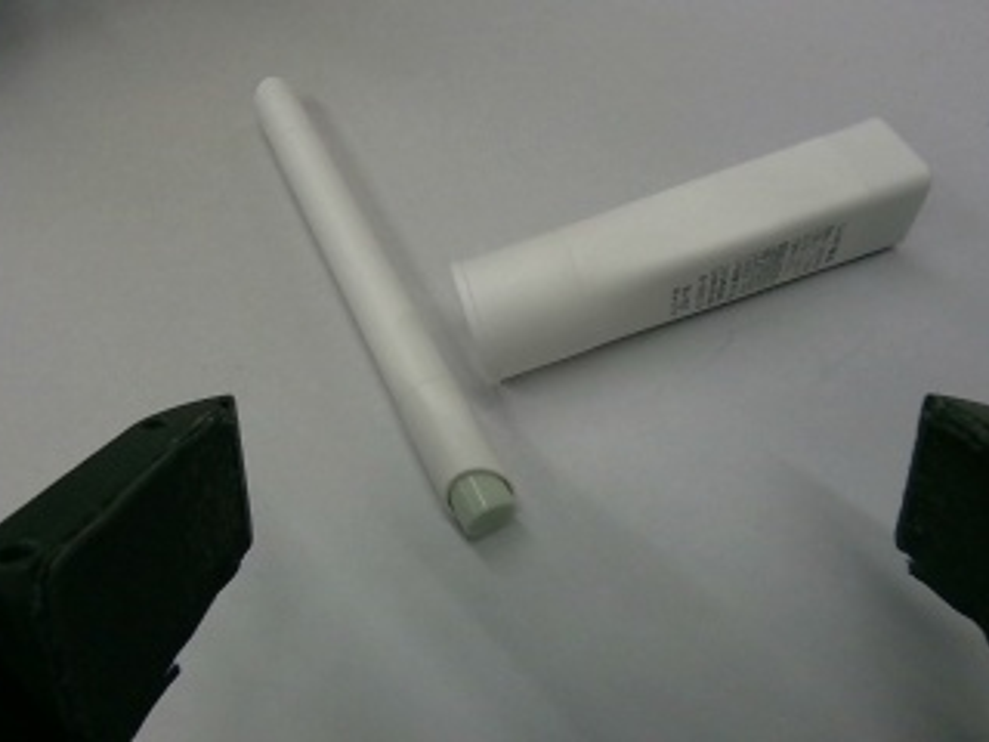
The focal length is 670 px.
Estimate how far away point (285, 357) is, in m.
0.150
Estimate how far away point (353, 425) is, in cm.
13.8
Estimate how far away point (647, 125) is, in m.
0.166
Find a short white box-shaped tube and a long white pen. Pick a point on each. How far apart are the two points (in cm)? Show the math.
Short white box-shaped tube: at (780, 217), depth ~ 12.1 cm
Long white pen: at (471, 483), depth ~ 11.6 cm
Difference across the image ~ 7.3 cm
Depth difference = 12.1 - 11.6 = 0.5 cm
Total distance = sqrt(difference across the image**2 + depth difference**2) = sqrt(7.3**2 + 0.5**2) = 7.3 cm
